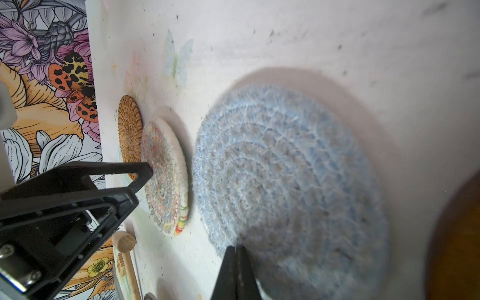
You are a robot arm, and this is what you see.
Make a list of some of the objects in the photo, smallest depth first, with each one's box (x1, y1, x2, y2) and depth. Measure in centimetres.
- blue woven coaster: [193, 86, 390, 300], 7.4 cm
- multicolored woven coaster: [142, 118, 188, 235], 15.2 cm
- multicolored woven coaster: [118, 95, 143, 180], 21.1 cm
- wooden mallet: [112, 230, 142, 300], 28.4 cm

